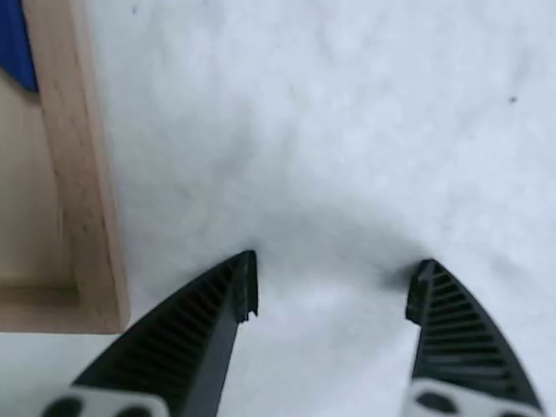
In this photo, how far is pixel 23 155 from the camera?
108 mm

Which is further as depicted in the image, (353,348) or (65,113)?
(353,348)

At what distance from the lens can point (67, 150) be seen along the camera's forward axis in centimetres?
10.0

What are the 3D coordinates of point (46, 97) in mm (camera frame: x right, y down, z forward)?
(-51, -24, 96)

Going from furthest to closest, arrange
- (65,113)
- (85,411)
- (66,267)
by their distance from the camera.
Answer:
(66,267)
(65,113)
(85,411)

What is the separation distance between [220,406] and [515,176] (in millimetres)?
109

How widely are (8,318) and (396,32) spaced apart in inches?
4.85

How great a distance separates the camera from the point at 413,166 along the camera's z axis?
10.9cm

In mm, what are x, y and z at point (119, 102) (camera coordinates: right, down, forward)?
(-38, -25, 105)

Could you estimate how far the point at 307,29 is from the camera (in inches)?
3.87

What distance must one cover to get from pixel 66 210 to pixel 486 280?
112 mm

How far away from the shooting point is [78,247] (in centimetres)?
10.9

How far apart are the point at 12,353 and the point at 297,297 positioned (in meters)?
0.089

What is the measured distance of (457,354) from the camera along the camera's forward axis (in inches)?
3.41

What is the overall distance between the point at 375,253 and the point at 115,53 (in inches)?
3.23

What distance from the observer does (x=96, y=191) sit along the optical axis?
0.340 ft

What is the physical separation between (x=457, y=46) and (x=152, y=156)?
7.7cm

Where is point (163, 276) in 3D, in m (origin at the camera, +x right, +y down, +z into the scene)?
(-0.032, 0.019, 0.122)

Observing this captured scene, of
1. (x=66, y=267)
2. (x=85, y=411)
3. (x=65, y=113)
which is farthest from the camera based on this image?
(x=66, y=267)

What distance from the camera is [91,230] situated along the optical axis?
10.7cm

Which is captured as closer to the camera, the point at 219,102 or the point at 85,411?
the point at 85,411

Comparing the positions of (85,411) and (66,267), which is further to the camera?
(66,267)

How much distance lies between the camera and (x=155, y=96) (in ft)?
0.341
